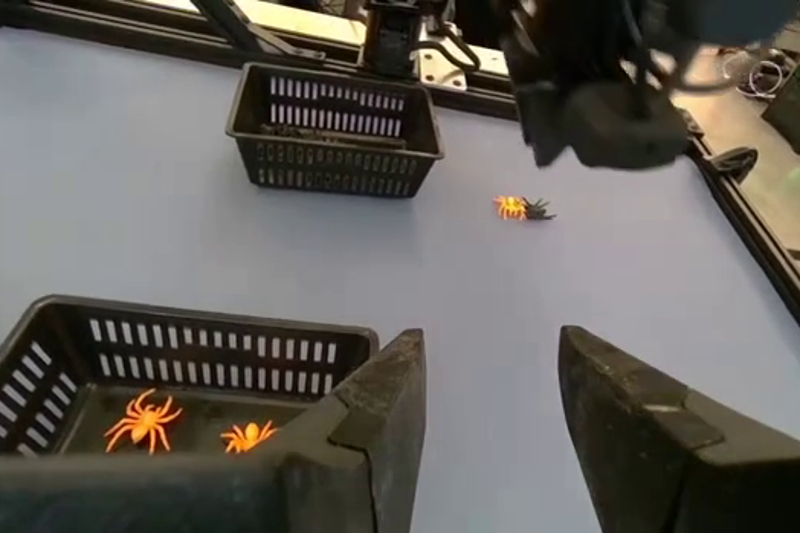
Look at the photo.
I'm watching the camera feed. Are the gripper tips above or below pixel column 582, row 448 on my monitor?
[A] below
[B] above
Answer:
[B]
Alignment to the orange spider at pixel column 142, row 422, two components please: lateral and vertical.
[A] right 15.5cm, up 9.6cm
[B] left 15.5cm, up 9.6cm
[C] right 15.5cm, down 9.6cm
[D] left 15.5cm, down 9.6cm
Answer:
[D]
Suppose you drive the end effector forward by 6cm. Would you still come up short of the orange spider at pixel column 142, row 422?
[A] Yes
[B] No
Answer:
[A]
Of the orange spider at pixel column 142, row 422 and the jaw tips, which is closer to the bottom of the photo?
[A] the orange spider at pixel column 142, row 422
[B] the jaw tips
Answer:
[A]
